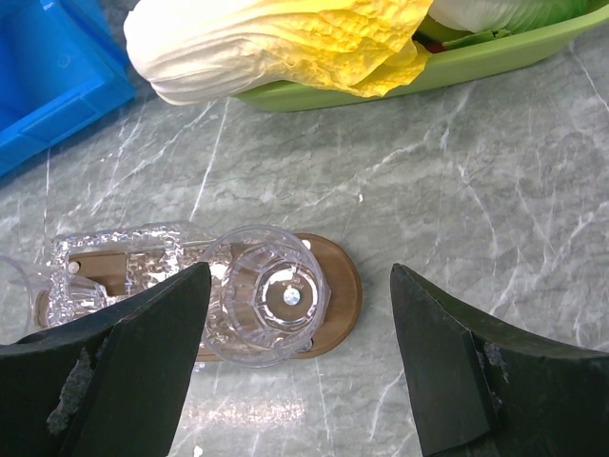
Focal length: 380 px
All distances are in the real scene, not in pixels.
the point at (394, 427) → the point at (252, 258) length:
7.0 in
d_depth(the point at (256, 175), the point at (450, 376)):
11.0 in
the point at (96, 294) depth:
12.7 in
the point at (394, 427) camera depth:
11.7 in
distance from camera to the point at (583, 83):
12.7 in
